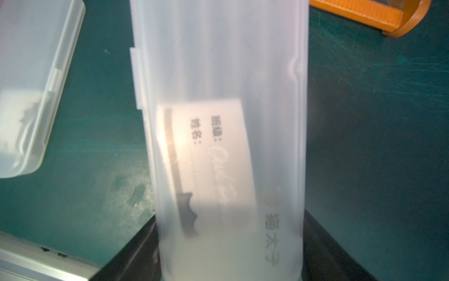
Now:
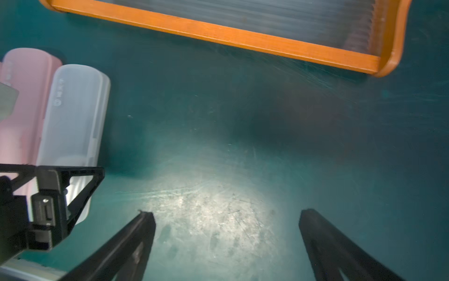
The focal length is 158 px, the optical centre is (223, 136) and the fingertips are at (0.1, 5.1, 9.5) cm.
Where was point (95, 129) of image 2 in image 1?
[60, 57]
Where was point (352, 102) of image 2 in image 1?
[365, 64]
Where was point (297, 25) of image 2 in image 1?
out of view
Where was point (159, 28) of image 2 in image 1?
out of view
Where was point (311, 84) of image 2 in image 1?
[322, 39]
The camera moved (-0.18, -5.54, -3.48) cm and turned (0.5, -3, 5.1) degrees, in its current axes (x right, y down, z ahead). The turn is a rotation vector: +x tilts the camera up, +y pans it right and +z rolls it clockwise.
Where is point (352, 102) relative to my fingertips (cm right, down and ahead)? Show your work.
In image 1: (365, 64)
Lens distortion: small
Corrected for the turn = (365, 64) rotated by (-0.5, 3, -5.1) degrees = (373, 49)
Parallax in y = 49 − 102 = -53 px
Pixels from centre = 49 − 136 = -87 px
Depth = (focal length × move down − pixels from centre × move ahead) ÷ parallax = (158 × (-5.54) − (-87) × (-3.48)) ÷ (-53) = (-875.32 − 302.76) ÷ (-53) = -1178.08 ÷ (-53) = 22.2 cm
Right of the camera ≈ 18.2 cm
Down from the camera ≈ -4.5 cm
Offset = (right, down, depth) − fingertips = (18.2, -4.5, 22.2) − (0.1, 5.1, 9.5) = (18.1, -9.6, 12.7) cm
Would the fingertips close on that exact spot? no
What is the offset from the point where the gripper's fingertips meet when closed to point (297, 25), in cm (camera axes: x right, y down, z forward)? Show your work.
In image 1: out of view, so can't triangulate
Depth by eye ≈ 23.2 cm
Right of the camera ≈ 11.0 cm
Down from the camera ≈ -15.2 cm
Offset = (right, down, depth) − fingertips = (11.0, -15.2, 23.2) − (0.1, 5.1, 9.5) = (10.9, -20.3, 13.7) cm
Would the fingertips close on that exact spot? no
